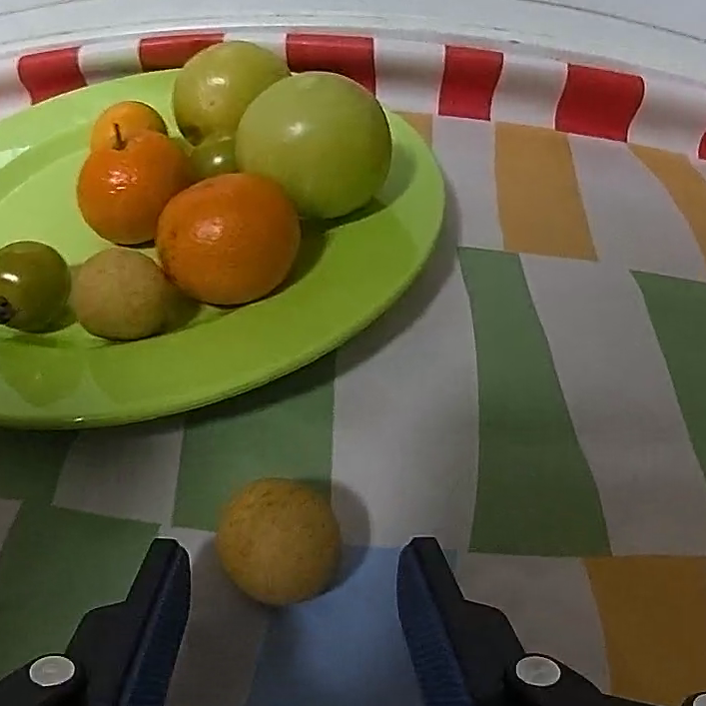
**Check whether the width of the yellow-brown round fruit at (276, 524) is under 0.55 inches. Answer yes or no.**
no

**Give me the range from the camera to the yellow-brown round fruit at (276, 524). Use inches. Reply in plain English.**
Maybe 4.6 inches.

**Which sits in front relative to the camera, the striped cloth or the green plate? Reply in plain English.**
The striped cloth sits closer.

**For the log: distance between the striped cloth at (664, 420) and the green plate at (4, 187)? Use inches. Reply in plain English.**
Roughly 10.3 inches in a straight line.

